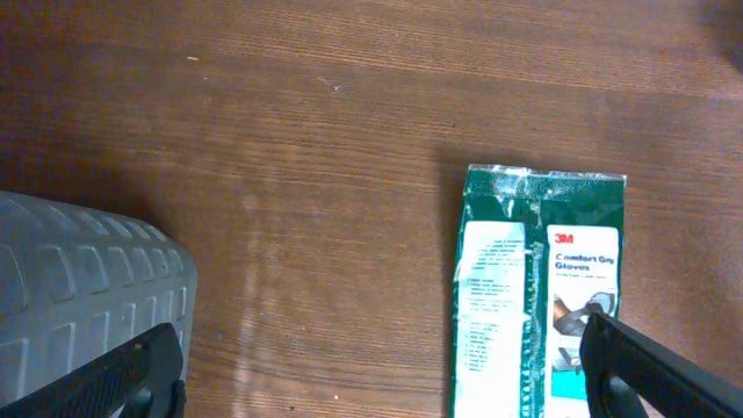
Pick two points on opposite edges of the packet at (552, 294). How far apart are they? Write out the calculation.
Actual span ≈ 13.2 cm
Edges: (452, 290), (619, 298)
Apparent span = √((619 - 452)² + (298 - 290)²) = 167 px
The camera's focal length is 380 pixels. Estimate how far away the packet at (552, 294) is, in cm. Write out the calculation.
Distance = focal length · actual span / apparent span = 380 · 13.2 / 167 = 30.0 cm
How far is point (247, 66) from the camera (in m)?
0.324
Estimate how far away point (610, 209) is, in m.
0.306
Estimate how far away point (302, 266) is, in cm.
31.3
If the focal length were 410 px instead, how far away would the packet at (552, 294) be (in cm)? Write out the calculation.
Distance = focal length · actual span / apparent span = 410 · 13.2 / 167 = 32.4 cm
